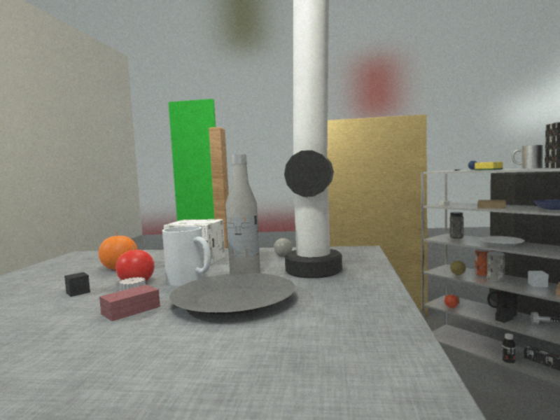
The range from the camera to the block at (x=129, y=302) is 55.8 cm.
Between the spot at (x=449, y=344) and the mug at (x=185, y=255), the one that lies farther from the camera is the spot at (x=449, y=344).
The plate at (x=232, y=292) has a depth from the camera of 63.1 cm.
